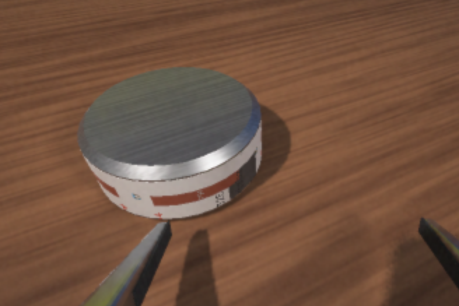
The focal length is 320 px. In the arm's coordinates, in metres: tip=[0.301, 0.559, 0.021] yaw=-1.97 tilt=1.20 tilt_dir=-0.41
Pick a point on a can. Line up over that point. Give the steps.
Can: at (172, 141)
Going straight down, the gripper lands at: (293, 249)
Error right in the picture ≈ -0.050 m
Error up in the picture ≈ 0.032 m
Picture right, in the arm's axes = (cos(yaw), sin(yaw)) = (cos(-1.97), sin(-1.97)) = (-0.389, -0.921)
Picture up, in the arm's axes = (-sin(yaw), cos(yaw)) = (0.921, -0.389)
Move = error right * picture right + error up * picture up = -0.050 * (-0.389, -0.921) + 0.032 * (0.921, -0.389) = (0.049, 0.034) m
Target = tip + move = (0.301, 0.559) + (0.049, 0.034) = (0.350, 0.593) m
Length of the move = sqrt(0.049^2 + 0.034^2) = 0.060 m
Lined up to begin with (within 0.02 m)? 0.060 >= 0.02, so no
